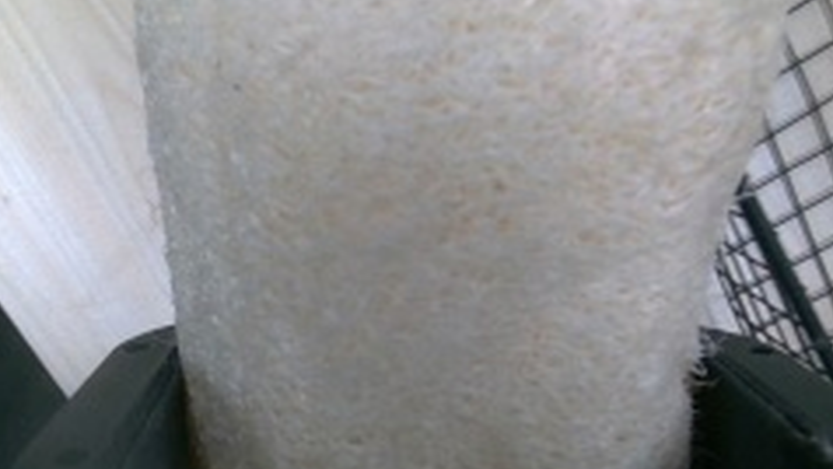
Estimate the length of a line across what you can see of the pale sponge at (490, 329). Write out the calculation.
Real span ≈ 5.0 cm
Edges: (180, 327), (695, 331)
Span in the image = √((695 − 180)² + (331 − 327)²) = 515 px
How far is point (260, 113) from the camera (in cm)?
6.0
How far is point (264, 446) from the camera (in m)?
0.08
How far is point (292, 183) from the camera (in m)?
0.06
